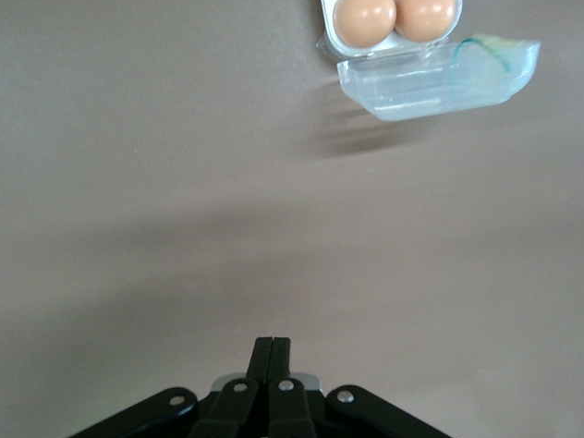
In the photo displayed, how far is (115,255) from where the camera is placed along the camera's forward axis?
0.347 meters

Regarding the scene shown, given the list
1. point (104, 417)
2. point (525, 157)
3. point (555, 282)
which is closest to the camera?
point (525, 157)

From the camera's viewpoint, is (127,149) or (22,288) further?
(22,288)

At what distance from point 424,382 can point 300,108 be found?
330 mm

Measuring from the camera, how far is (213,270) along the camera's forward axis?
355mm

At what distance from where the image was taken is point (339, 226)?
0.348 m

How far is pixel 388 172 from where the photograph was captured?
0.335 metres

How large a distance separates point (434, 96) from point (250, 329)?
27.8cm

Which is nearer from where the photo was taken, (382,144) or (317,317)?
(382,144)

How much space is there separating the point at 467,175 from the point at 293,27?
207 millimetres

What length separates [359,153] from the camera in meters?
0.329

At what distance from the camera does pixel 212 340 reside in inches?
14.84

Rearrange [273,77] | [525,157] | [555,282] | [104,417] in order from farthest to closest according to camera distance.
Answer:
[104,417] > [555,282] > [525,157] > [273,77]

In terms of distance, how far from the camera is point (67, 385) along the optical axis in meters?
0.386

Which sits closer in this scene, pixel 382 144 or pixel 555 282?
pixel 382 144

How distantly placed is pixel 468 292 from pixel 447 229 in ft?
0.254

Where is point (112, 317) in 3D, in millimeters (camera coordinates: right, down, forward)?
(-184, 101, 365)

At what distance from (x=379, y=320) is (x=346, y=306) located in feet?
0.130

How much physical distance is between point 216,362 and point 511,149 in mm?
367

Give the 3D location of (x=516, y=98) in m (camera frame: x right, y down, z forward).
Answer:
(0.203, -0.109, 0.321)

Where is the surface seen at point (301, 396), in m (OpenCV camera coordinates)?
(0.003, 0.056, 0.111)

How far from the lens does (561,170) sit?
34.1 cm

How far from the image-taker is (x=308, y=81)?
0.310m
